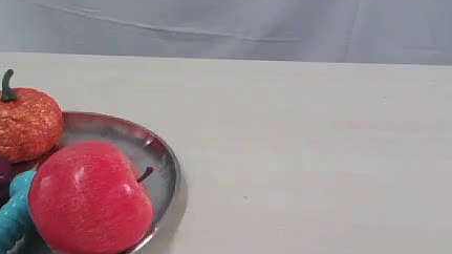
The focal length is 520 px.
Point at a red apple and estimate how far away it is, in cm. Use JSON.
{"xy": [90, 206], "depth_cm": 33.7}
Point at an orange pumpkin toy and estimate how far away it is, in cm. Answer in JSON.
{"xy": [16, 124], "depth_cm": 46.2}
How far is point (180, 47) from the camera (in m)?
0.91
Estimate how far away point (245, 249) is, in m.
0.39
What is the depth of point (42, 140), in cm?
47.7
